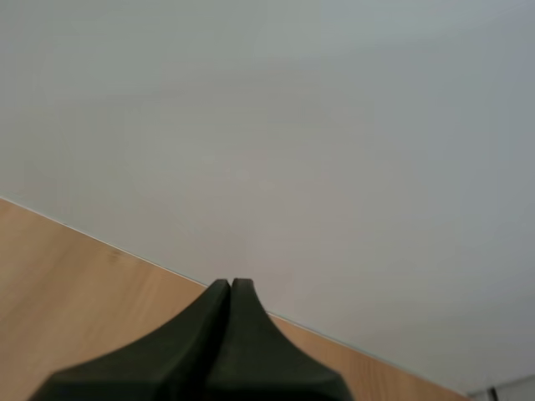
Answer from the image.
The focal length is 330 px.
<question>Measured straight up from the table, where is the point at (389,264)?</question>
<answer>19.4 cm</answer>
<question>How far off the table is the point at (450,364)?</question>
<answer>9.2 cm</answer>
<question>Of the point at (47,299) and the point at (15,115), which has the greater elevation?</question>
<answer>the point at (15,115)</answer>
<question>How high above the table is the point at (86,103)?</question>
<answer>20.3 cm</answer>
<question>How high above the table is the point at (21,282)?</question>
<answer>0.0 cm</answer>
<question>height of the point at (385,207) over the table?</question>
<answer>24.8 cm</answer>
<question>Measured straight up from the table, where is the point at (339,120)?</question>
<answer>29.7 cm</answer>
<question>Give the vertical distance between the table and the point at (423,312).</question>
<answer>15.4 cm</answer>
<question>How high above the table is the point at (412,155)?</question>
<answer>30.0 cm</answer>
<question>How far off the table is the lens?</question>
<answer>40.1 cm</answer>
